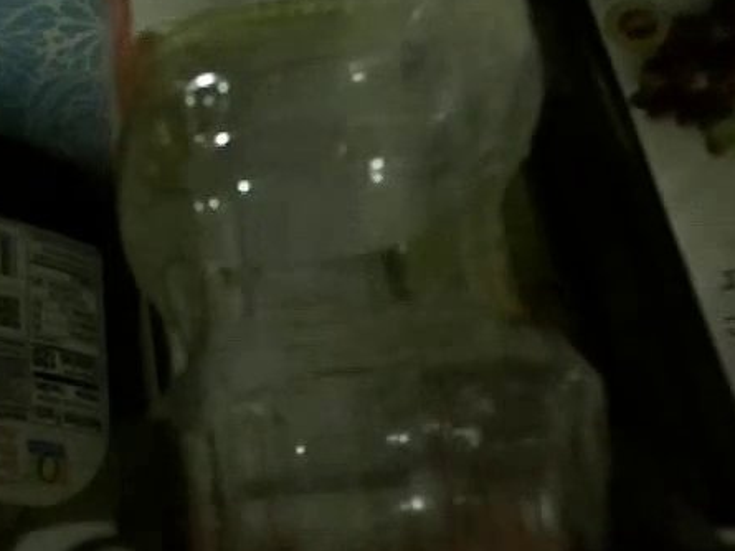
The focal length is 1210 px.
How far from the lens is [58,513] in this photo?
30.7 centimetres

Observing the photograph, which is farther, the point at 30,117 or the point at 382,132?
the point at 30,117

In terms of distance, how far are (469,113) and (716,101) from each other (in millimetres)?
132

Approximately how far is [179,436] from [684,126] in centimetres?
16.1

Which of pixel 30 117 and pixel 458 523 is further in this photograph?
pixel 30 117

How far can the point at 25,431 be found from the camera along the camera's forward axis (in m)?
0.31

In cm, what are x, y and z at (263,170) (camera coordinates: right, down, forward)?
(-1.3, -1.3, 15.5)

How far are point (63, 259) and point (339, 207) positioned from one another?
0.664ft

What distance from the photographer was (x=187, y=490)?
5.63 inches

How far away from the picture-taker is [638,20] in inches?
11.26

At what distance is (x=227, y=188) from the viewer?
155 millimetres

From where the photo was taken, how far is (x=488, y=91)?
0.16 meters

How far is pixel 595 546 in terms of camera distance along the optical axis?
0.498ft

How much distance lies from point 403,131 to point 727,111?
0.454 feet

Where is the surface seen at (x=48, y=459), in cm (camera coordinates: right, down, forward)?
(-8.4, 4.9, 31.0)

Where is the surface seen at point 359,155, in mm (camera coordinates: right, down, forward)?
(-1, -15, 156)

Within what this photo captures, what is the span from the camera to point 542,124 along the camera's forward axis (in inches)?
11.85

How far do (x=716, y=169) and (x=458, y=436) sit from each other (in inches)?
5.58

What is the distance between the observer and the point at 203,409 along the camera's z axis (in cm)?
14.7

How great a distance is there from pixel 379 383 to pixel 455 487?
1.5cm
